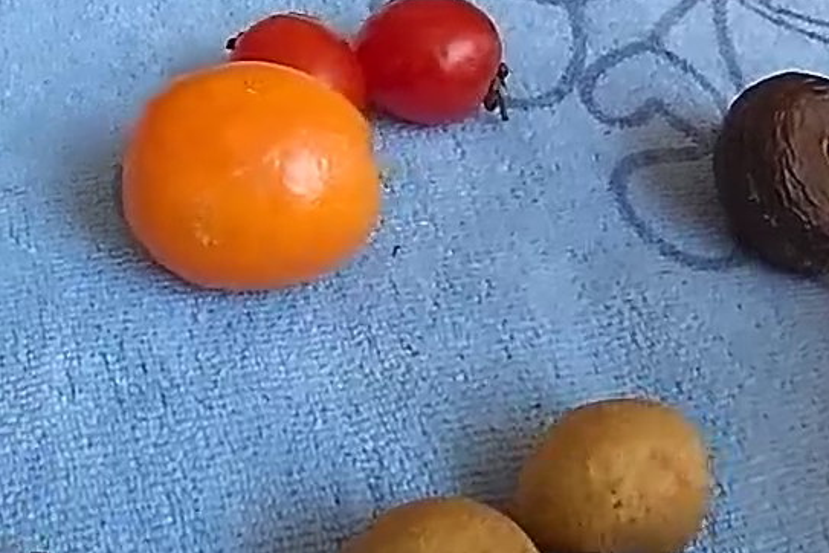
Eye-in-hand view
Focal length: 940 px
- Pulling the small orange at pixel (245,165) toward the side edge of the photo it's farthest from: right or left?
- Right.
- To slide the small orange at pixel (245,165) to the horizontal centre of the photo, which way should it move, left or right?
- Right.
